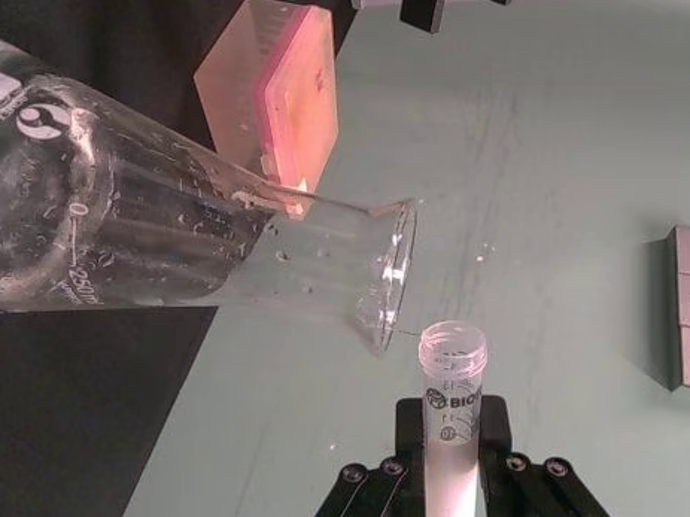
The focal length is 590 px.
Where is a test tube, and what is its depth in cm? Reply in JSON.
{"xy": [450, 408], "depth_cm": 14.6}
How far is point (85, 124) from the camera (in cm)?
14.9
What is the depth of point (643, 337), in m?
0.816
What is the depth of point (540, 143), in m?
0.995
